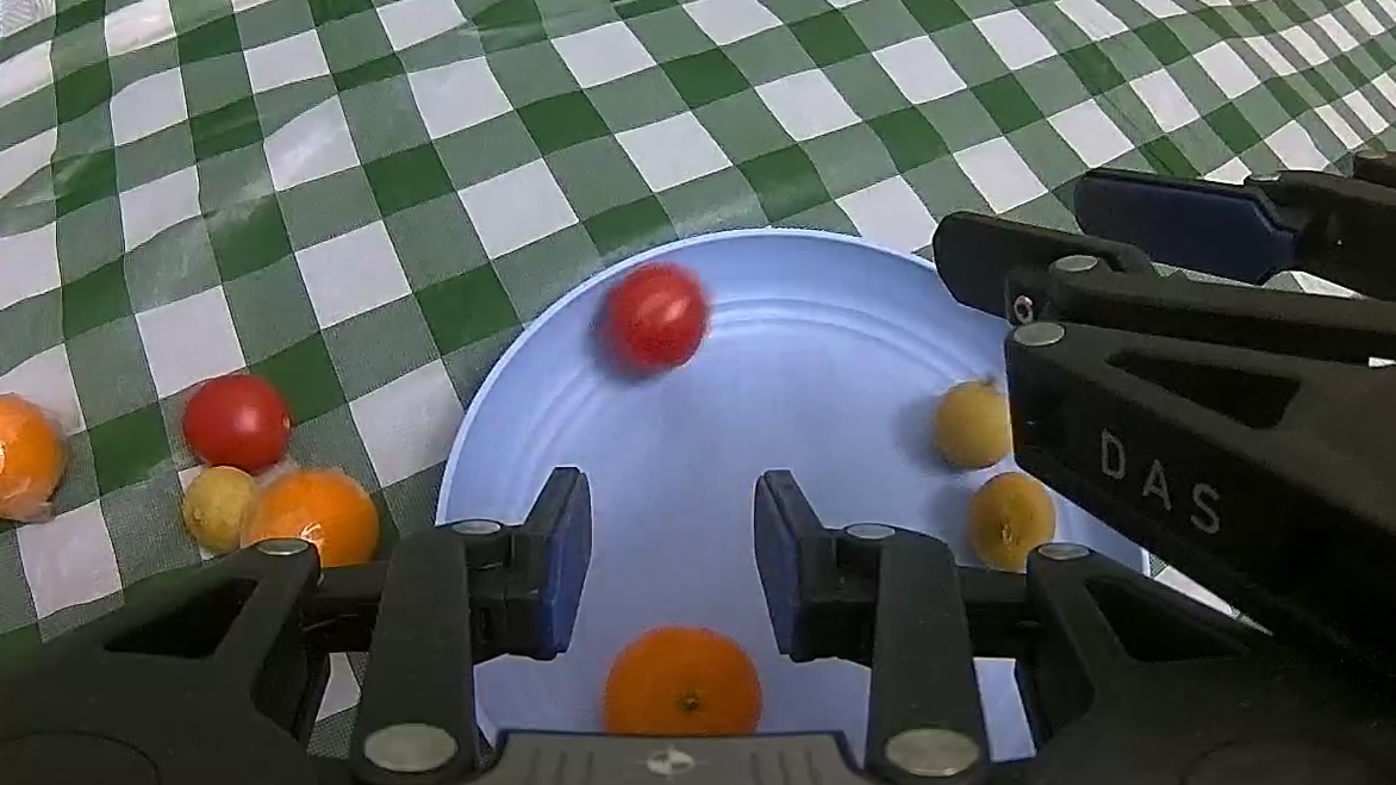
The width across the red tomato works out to 30 mm.
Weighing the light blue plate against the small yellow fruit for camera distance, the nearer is the small yellow fruit.
